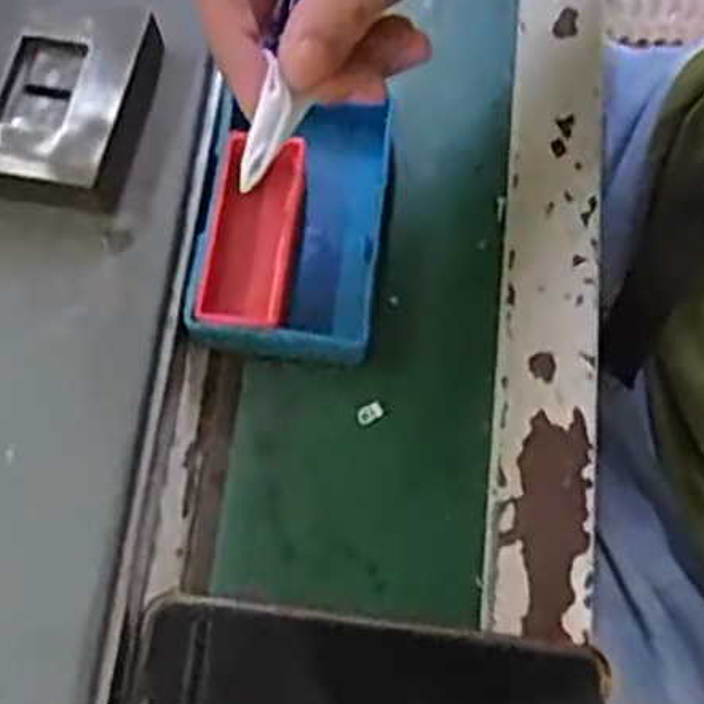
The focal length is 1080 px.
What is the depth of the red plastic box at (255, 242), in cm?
43.9
